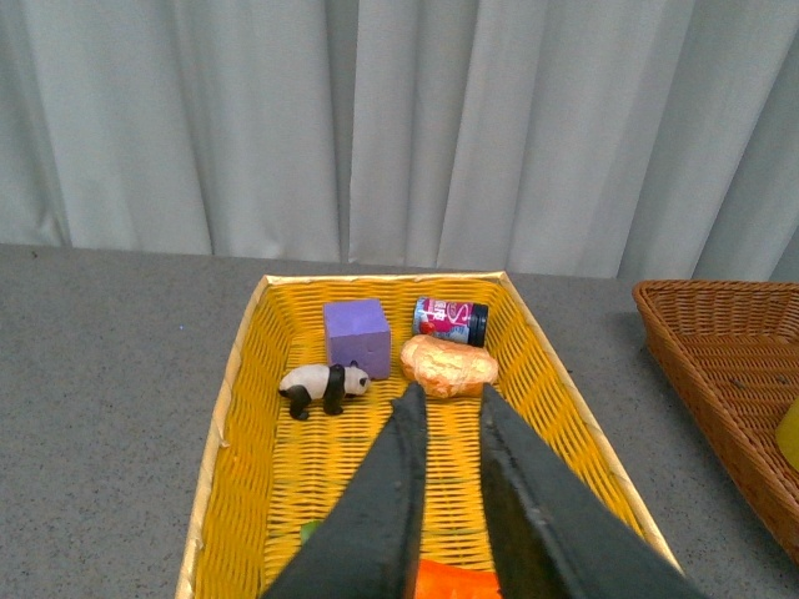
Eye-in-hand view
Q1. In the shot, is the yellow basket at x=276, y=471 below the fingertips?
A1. Yes.

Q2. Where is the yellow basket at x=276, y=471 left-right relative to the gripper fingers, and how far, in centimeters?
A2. Roughly 10.9 cm left.

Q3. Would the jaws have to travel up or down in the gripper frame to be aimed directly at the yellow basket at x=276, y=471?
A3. It's down.

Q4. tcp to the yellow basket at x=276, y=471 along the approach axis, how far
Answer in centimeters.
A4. 20.3 cm from the fingertips.

